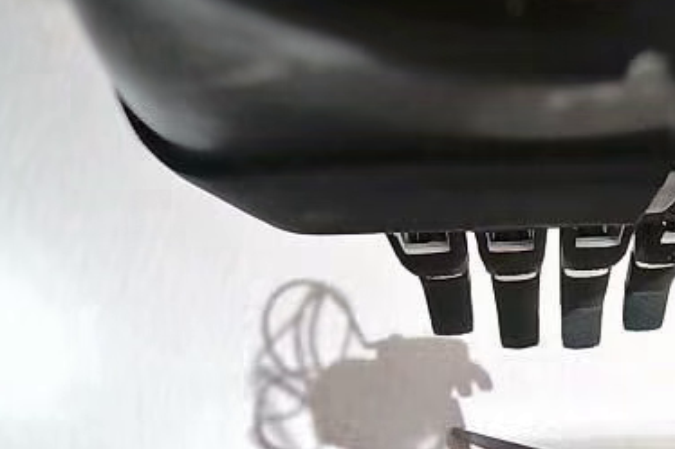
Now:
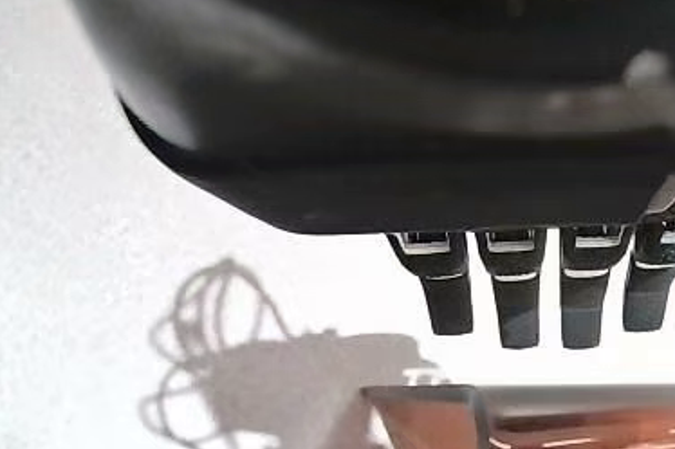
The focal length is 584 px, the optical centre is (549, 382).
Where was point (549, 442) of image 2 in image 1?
out of view
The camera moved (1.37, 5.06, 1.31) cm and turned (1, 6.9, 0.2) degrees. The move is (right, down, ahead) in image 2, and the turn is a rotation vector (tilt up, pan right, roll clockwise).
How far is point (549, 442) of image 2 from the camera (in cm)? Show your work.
In image 1: out of view, so can't triangulate
Depth by eye ≈ 32.8 cm
